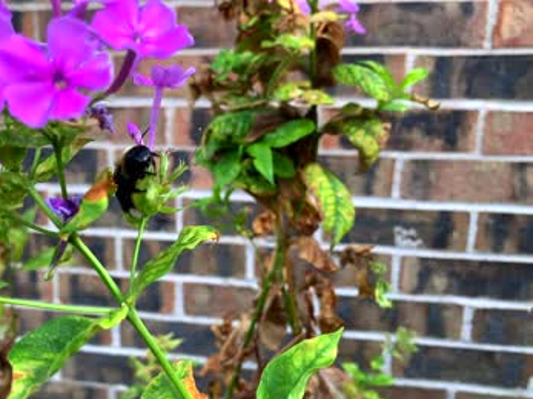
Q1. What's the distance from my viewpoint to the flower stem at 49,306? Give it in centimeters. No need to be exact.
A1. Roughly 35 centimeters.

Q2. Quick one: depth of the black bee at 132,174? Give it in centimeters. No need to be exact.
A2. It's roughly 37 centimeters from the lens.

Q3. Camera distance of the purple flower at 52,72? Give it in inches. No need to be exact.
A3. It's 12 inches away.

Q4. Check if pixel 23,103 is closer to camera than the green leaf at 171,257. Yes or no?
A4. yes

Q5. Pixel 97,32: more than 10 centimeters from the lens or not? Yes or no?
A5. yes

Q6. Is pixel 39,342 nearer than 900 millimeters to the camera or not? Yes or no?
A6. yes

